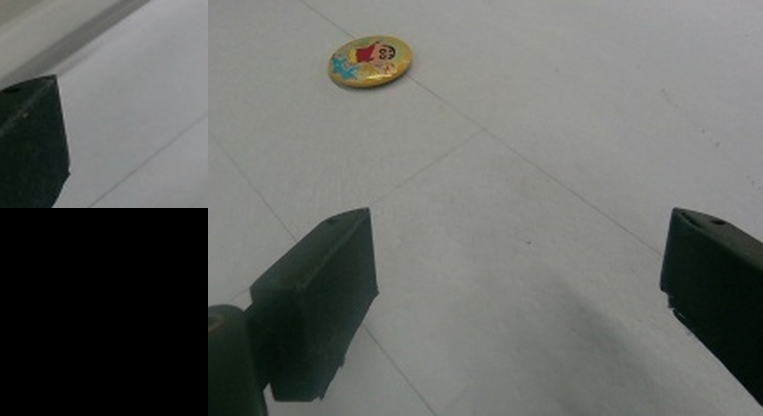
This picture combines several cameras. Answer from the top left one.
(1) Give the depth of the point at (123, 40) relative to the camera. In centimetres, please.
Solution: 20.1 cm.
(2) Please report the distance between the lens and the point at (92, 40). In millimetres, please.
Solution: 205 mm.
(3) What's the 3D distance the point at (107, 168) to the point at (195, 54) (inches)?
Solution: 2.7 in.
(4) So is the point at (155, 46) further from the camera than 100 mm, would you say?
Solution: Yes.
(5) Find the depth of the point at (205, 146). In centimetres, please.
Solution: 16.4 cm.
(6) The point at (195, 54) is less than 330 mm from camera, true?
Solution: Yes.
